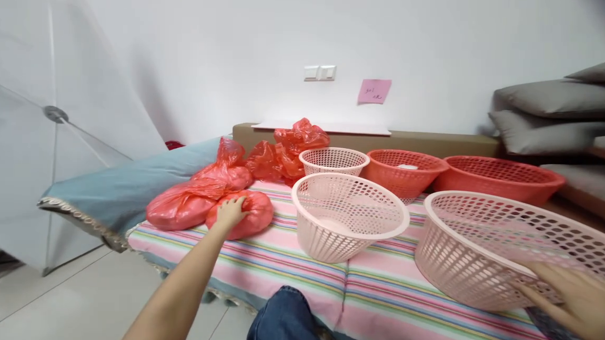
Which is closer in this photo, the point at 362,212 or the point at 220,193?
the point at 362,212

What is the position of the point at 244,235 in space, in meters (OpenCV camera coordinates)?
(-0.197, 0.295, 0.572)

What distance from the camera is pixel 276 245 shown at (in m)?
0.573

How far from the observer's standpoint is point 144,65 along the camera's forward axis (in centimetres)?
110.2

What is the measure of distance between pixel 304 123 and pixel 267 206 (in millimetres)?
535

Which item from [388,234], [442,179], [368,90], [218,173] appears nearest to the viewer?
[388,234]

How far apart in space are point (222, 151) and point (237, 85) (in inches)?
28.75

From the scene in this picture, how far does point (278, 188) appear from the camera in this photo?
0.935 metres

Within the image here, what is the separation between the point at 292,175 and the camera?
2.417 feet

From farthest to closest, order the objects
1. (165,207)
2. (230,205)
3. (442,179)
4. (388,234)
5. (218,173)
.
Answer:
(218,173)
(442,179)
(165,207)
(230,205)
(388,234)

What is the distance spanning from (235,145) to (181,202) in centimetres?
42.3

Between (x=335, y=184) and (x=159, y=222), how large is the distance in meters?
0.645

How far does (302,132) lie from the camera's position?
788 millimetres

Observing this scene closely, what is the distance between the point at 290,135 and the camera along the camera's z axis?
31.90 inches

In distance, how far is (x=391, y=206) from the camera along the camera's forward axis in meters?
0.494

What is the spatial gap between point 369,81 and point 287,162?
720mm

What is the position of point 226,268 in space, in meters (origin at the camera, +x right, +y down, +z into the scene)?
(-0.226, 0.387, 0.504)

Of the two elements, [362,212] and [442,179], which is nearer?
[362,212]

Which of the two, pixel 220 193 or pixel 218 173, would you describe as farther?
pixel 218 173

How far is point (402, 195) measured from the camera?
0.745 m

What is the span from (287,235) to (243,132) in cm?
84.1

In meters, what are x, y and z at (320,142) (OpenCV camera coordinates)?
(0.082, -0.177, 0.808)

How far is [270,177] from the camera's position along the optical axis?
900 mm
